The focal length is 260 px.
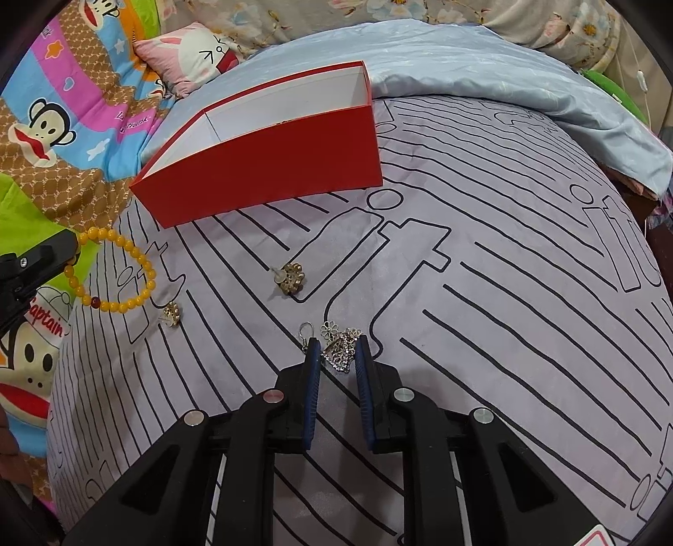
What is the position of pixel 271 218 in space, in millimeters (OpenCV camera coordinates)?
(-50, -49, 190)

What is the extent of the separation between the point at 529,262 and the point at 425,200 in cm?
8.1

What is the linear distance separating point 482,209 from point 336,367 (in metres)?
0.137

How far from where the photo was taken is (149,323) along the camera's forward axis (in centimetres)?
17.0

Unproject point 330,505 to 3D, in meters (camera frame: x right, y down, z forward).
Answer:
(-0.003, 0.105, 0.089)

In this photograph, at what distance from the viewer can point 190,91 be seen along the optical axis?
60.5 cm

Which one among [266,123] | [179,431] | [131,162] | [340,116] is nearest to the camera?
[179,431]

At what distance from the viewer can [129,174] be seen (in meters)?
0.350

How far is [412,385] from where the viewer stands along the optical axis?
0.112m

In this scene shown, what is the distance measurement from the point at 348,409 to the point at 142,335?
17.2 cm

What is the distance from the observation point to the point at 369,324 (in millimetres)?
133

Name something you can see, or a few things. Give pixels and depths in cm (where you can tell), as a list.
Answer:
- orange bead bracelet (120, 269)
- round gold flower earring (290, 277): 15.4 cm
- smaller gold earring (171, 313): 16.2 cm
- silver ear hook (306, 330): 13.9 cm
- cartoon-print blanket (63, 126)
- silver filigree earring (341, 351): 12.9 cm

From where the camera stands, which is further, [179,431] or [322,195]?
[322,195]

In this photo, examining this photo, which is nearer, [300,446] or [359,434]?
[300,446]

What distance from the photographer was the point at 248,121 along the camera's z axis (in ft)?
0.971

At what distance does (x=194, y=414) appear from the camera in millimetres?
64

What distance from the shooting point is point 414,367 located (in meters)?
0.116

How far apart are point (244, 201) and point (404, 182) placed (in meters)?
0.130
